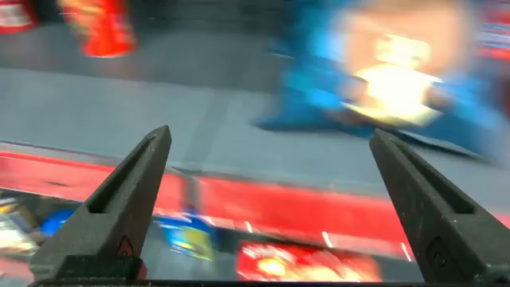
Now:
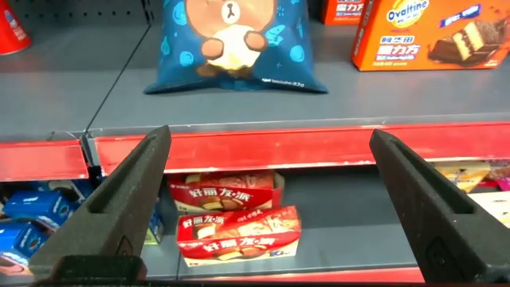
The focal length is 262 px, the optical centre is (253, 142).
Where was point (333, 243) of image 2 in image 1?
out of view
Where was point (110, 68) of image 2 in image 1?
[215, 84]
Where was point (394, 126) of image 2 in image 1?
out of view
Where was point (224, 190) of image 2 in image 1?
hidden
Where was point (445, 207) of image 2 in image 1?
on the gripper
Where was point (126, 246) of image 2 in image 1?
on the gripper
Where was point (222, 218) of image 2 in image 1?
[289, 257]
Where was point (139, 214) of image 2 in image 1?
on the gripper
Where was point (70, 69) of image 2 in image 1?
[172, 80]
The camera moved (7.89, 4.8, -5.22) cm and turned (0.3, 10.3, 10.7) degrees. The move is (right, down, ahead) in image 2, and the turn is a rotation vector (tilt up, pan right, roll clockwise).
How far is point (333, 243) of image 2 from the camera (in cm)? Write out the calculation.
Same point in image 1: out of view, so can't triangulate
Depth by eye ≈ 60.3 cm
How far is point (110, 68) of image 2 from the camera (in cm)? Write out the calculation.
Same point in image 1: (215, 84)
Lens distortion: small
With the camera's turn undone = (215, 84) rotated by (-0.3, -10.3, -10.7) degrees = (155, 96)
Shift in x = 155 - 110 = 45 px
Pixels from centre = 155 - 253 = -98 px
Depth = (focal length × move right - pixels from centre × move ahead) / shift = (262 × 7.89 - (-98) × (-5.22)) / 45 = (2067.18 - 511.56) / 45 = 1555.62 / 45 = 34.6 cm
